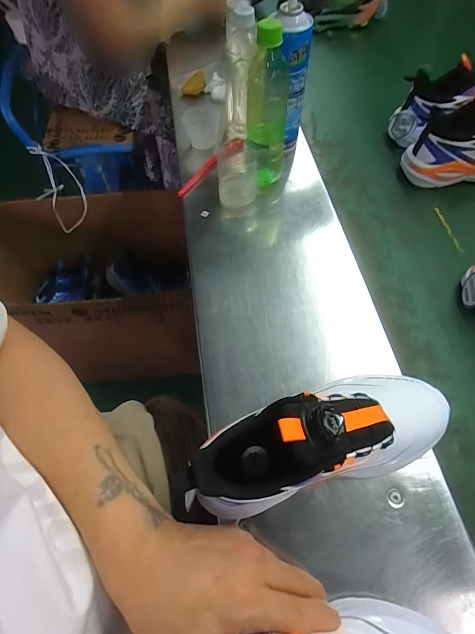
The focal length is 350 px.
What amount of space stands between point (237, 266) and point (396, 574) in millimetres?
396

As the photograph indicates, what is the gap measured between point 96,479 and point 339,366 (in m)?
0.285

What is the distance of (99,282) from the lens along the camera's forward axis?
3.862ft

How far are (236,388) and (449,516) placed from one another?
0.805ft

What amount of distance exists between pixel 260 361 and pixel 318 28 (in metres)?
0.901

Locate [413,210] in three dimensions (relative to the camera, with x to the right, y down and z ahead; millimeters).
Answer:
(292, -177, 587)

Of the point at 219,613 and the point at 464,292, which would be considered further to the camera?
the point at 464,292

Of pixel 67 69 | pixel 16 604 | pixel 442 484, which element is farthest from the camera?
pixel 67 69

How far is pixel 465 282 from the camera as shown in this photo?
48.7cm

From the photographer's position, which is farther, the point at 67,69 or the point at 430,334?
the point at 67,69

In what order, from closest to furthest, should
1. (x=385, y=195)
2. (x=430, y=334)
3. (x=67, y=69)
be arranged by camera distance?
(x=430, y=334) → (x=385, y=195) → (x=67, y=69)

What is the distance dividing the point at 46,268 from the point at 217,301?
87.1 centimetres

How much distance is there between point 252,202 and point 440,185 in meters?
0.323

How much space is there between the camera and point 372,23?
90.9 cm

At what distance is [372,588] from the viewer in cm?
32.5

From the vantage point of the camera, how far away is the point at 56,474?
0.273m

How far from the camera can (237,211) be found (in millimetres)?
573

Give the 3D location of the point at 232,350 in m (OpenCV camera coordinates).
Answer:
(-0.006, 0.042, 0.446)

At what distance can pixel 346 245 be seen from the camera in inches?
21.51

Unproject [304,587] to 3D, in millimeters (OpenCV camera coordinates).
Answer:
(50, 204, 267)

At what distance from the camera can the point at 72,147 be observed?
92.8 cm

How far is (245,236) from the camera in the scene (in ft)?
1.828

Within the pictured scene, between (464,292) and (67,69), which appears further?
(67,69)
